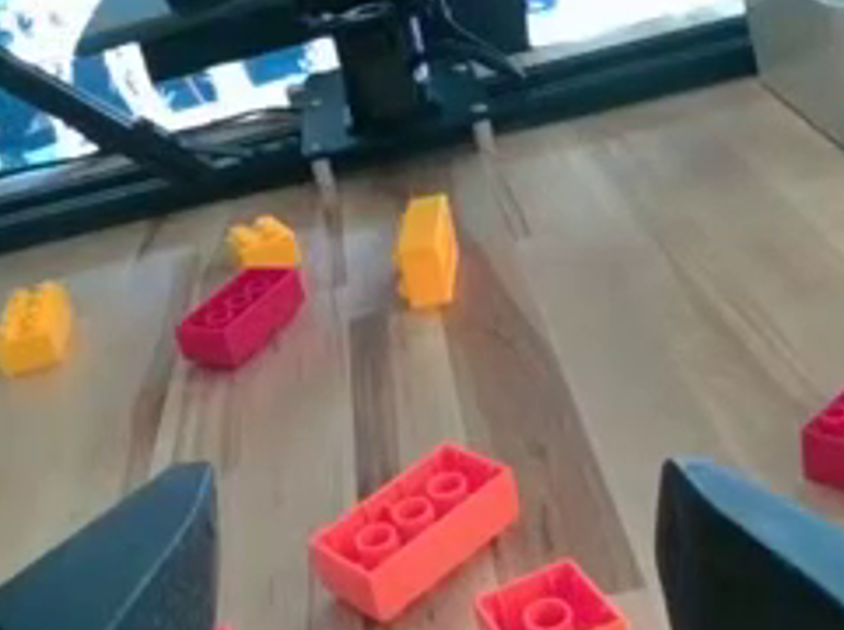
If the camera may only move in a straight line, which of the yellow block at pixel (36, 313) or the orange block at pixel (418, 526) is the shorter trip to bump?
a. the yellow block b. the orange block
b
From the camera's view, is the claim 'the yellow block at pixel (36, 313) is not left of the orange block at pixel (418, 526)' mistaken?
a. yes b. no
a
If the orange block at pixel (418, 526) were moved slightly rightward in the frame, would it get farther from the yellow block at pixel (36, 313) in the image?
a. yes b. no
a
